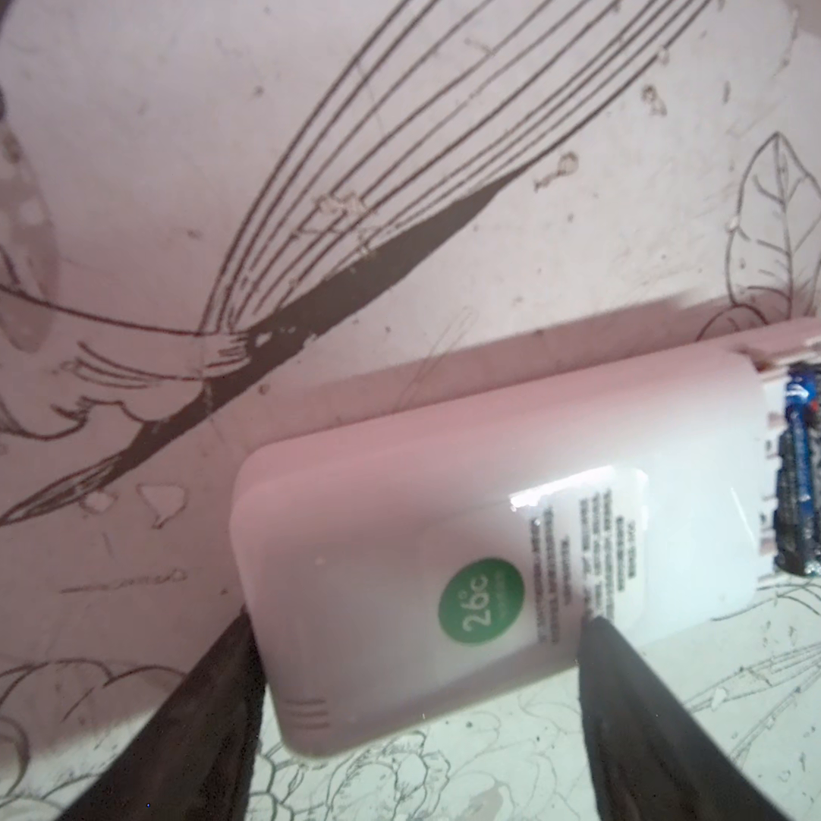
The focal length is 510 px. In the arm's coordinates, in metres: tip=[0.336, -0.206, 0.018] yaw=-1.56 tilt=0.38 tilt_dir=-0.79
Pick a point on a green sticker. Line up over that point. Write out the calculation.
Green sticker: pixel (481, 601)
Where the gripper would land: (415, 651)
Offset right in the image: about 0.009 m
Offset up in the image: about 0.013 m
Image right, in the arm's axes = (cos(yaw), sin(yaw)) = (cos(-1.56), sin(-1.56)) = (0.011, -1.000)
Image up, in the arm's axes = (-sin(yaw), cos(yaw)) = (1.000, 0.011)
Move = offset right * image right + offset up * image up = 0.009 * (0.011, -1.000) + 0.013 * (1.000, 0.011) = (0.013, -0.009) m
Target = tip + move = (0.336, -0.206) + (0.013, -0.009) = (0.349, -0.215) m
Length of the move = sqrt(0.013^2 + (-0.009)^2) = 0.016 m
Lined up already (within 0.02 m)? 0.016 < 0.02, so yes
